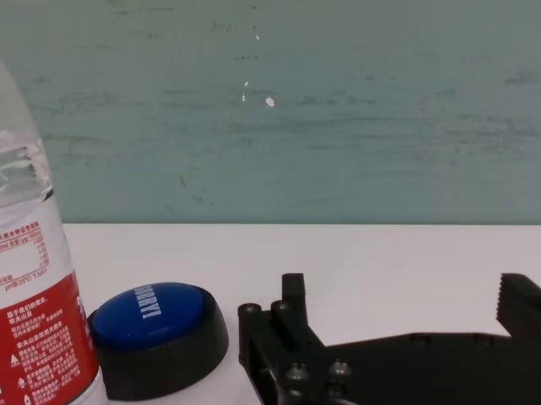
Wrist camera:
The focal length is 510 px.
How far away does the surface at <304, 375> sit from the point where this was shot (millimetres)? approx. 104 millimetres
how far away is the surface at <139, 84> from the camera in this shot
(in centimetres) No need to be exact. approx. 52 centimetres
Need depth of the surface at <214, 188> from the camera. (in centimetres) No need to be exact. approx. 53 centimetres
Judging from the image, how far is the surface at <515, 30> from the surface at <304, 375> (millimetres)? approx. 400 millimetres
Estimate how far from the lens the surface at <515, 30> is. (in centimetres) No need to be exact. approx. 41 centimetres
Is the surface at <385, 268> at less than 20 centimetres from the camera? nope
